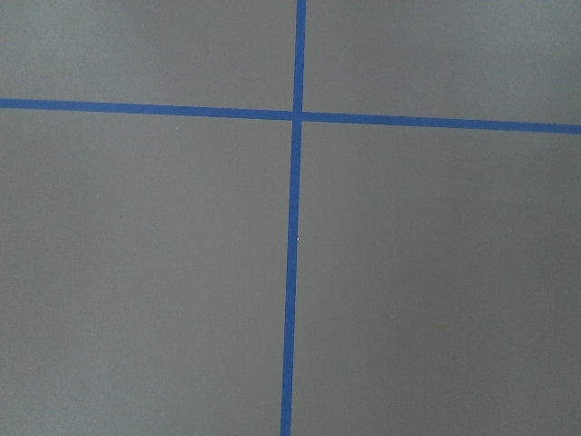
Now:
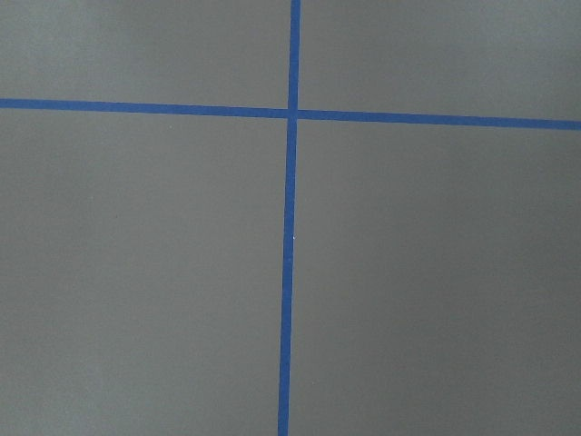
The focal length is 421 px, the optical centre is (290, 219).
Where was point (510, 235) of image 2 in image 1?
[513, 238]
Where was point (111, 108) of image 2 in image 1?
[117, 109]
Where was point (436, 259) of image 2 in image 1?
[439, 261]
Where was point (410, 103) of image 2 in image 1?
[414, 106]
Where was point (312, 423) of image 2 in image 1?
[315, 424]
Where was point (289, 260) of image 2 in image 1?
[293, 261]
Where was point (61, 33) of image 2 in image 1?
[68, 34]
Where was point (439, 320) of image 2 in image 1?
[442, 322]
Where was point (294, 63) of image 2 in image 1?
[299, 65]
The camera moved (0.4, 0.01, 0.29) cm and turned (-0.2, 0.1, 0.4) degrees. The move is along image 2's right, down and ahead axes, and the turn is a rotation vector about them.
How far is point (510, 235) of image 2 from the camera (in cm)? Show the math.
Match in image 1: (513, 238)
Lens distortion: small
Corrected for the turn = (513, 238) rotated by (0.2, -0.1, -0.4) degrees = (512, 235)
Shift in x = 512 - 510 = 2 px, too small to triangulate
Estimated depth ≈ 43.3 cm
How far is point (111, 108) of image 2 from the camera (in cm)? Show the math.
Match in image 1: (117, 109)
Lens distortion: small
Corrected for the turn = (117, 109) rotated by (0.2, -0.1, -0.4) degrees = (115, 109)
Shift in x = 115 - 111 = 4 px, too small to triangulate
Estimated depth ≈ 43.2 cm
